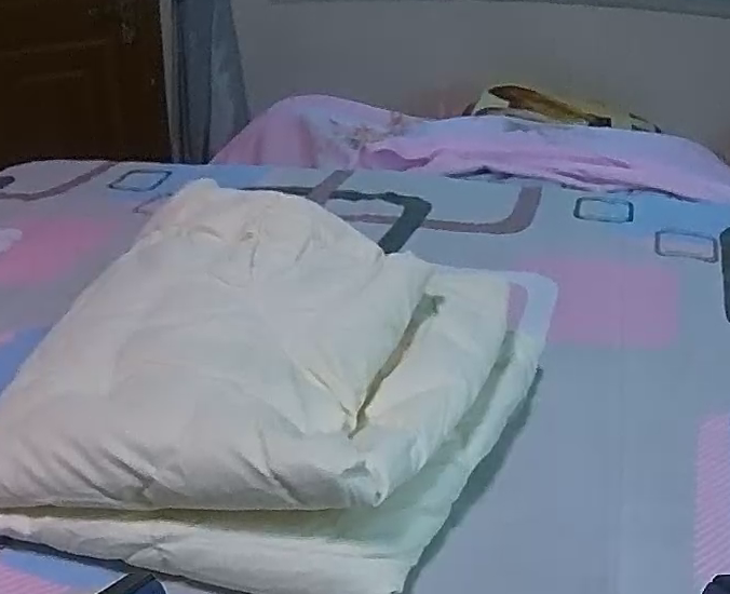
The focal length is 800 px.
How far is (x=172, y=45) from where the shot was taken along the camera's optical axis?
7.225 feet

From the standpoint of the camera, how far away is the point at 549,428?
0.489m

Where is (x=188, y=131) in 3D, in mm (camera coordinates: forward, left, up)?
(2225, 502, 473)

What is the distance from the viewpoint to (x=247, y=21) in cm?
219.6

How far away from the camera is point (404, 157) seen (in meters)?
1.053

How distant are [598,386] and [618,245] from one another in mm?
247

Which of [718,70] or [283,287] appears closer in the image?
[283,287]

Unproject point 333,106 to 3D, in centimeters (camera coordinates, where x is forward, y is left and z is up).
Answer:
(151.2, 6.4, 36.3)

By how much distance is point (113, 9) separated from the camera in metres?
2.199

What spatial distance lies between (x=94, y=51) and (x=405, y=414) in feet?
7.148

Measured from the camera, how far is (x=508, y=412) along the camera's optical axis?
468 mm

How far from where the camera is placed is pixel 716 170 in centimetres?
109.3

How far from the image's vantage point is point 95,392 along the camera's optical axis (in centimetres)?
42.2

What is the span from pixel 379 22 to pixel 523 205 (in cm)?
145.1

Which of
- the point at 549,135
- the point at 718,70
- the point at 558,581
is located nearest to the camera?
the point at 558,581

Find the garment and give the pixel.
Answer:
[242,397]

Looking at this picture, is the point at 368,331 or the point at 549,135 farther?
the point at 549,135

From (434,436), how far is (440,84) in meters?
1.856
